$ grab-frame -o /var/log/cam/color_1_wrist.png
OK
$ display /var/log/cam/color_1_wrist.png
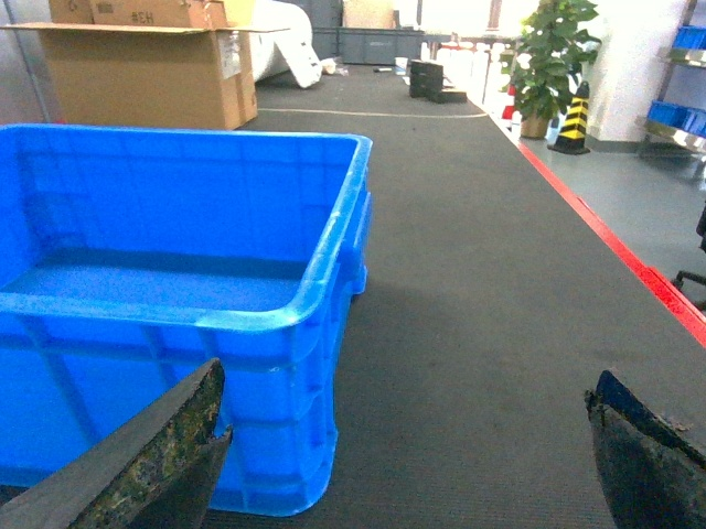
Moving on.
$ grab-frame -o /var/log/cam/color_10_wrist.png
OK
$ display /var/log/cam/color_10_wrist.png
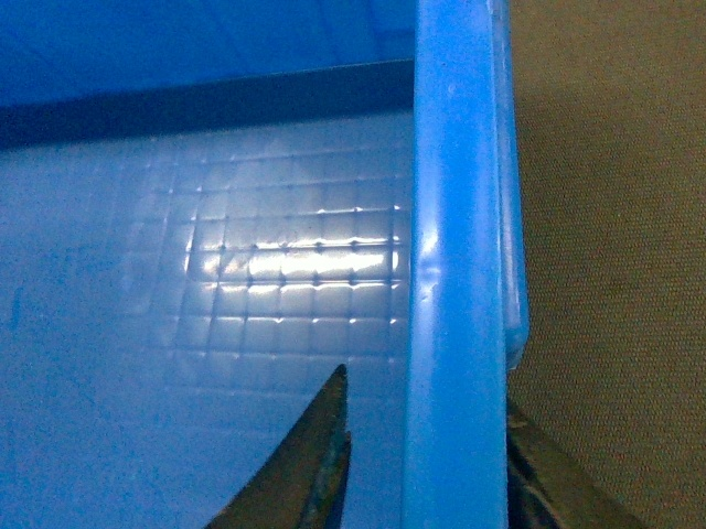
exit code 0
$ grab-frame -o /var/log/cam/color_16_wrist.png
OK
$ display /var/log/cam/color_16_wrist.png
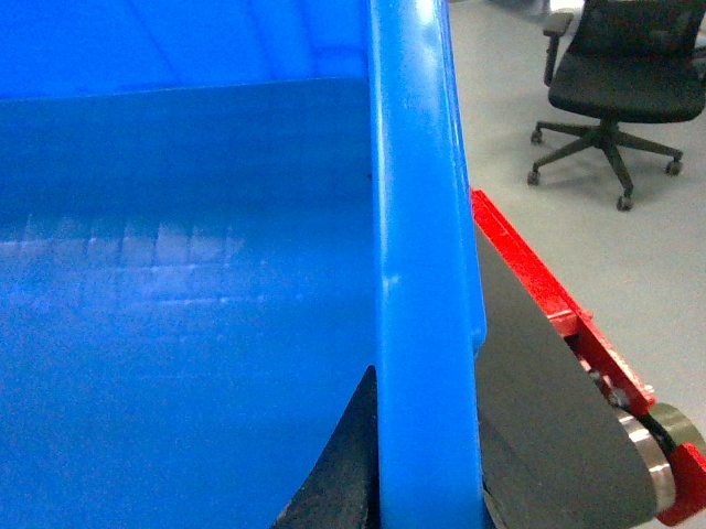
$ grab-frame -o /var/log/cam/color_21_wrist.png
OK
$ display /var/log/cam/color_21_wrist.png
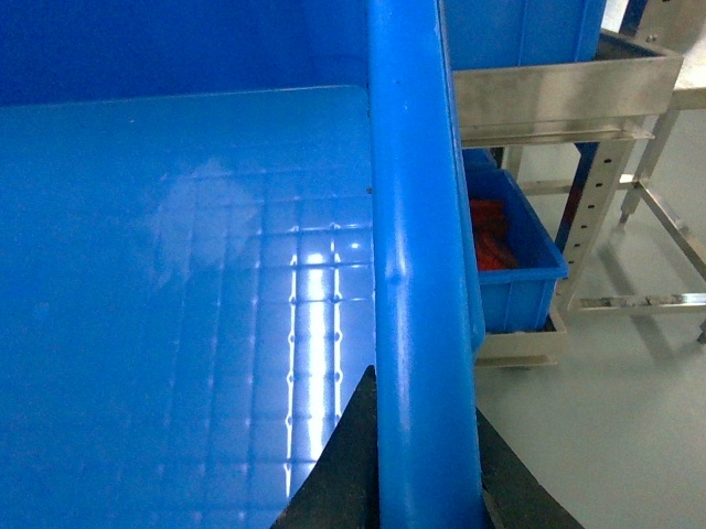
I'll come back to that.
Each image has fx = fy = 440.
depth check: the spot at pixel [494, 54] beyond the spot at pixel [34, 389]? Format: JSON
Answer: {"estimate": true}
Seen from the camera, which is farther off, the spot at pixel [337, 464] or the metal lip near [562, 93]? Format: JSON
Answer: {"estimate": "metal lip near [562, 93]"}
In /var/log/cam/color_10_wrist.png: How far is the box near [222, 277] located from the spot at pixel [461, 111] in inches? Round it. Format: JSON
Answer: {"estimate_in": 8}
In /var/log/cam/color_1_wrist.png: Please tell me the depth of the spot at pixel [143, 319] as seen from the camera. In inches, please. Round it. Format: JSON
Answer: {"estimate_in": 8}
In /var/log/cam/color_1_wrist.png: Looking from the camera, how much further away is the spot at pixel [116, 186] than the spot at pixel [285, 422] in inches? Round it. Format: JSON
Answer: {"estimate_in": 11}
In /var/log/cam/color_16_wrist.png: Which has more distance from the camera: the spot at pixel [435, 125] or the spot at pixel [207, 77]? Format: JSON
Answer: {"estimate": "spot at pixel [207, 77]"}
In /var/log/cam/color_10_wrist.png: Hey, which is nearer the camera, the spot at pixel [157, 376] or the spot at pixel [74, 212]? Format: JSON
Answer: {"estimate": "spot at pixel [157, 376]"}
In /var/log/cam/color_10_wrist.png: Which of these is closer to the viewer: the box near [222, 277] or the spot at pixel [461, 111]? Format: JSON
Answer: {"estimate": "spot at pixel [461, 111]"}
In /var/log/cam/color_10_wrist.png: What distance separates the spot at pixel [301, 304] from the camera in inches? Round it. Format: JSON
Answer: {"estimate_in": 10}
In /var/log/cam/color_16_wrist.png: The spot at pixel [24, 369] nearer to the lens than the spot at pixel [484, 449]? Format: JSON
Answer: {"estimate": false}
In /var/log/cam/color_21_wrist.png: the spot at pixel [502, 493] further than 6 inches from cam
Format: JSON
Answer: {"estimate": false}
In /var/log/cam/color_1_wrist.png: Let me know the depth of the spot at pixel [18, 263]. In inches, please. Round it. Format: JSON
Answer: {"estimate_in": 20}
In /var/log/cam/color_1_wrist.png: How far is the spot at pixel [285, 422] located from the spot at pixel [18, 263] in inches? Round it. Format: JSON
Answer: {"estimate_in": 18}
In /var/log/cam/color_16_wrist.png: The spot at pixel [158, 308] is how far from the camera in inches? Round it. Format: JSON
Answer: {"estimate_in": 10}
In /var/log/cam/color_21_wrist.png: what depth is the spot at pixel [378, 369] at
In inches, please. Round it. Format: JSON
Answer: {"estimate_in": 3}
